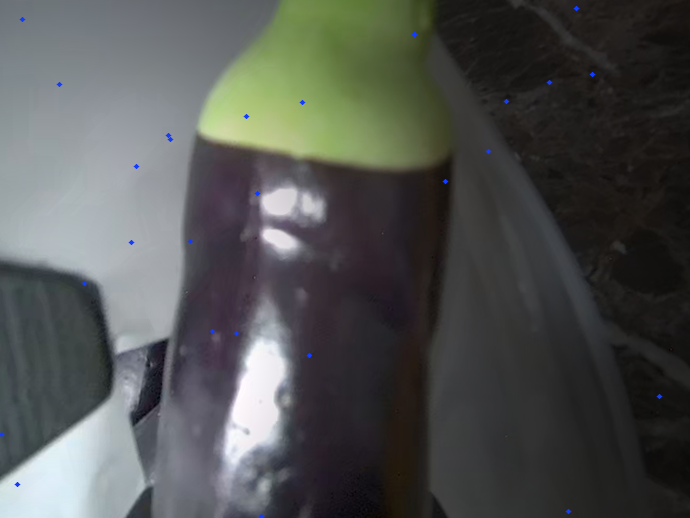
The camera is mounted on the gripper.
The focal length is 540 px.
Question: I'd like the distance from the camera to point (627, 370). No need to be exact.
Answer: roughly 16 cm

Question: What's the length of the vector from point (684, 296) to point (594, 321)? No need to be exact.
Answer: roughly 2 cm

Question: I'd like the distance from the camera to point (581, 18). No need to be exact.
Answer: roughly 18 cm

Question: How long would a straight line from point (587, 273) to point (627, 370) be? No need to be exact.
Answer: roughly 3 cm

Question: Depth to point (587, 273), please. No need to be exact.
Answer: roughly 17 cm

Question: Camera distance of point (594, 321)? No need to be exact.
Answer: roughly 17 cm

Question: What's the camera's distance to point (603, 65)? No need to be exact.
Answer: roughly 18 cm

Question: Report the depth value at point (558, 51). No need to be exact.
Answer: roughly 18 cm

